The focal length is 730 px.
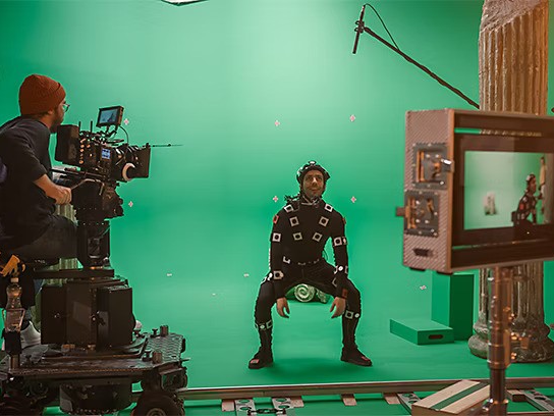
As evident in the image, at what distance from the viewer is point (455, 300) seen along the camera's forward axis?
5.58 meters

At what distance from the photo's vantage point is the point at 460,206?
2.50 m

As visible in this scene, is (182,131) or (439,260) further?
(182,131)

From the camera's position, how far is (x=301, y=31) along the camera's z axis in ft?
24.5

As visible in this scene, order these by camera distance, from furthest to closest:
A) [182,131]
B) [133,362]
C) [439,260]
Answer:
[182,131] > [133,362] > [439,260]

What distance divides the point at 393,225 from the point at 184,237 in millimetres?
2173

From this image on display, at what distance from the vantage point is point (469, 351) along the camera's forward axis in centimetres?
518

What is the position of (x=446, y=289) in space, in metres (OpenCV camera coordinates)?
(1.33, 0.63, 5.66)

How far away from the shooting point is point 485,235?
8.59 feet

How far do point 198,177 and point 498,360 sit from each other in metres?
5.15

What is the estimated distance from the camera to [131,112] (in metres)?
7.26

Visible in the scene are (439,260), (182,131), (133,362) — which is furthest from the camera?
(182,131)

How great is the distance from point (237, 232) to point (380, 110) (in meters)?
1.96

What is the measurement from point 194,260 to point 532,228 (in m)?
5.12

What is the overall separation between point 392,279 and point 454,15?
279 cm

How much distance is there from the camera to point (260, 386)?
13.3ft

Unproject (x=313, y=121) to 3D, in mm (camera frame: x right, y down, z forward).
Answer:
(377, -898, 7578)

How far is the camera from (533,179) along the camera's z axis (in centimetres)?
278

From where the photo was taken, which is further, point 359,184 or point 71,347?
point 359,184

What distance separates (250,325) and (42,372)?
9.07ft

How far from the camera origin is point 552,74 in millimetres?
7327

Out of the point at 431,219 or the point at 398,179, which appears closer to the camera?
the point at 431,219

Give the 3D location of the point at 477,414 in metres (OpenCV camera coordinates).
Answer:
(0.78, 0.80, 2.80)
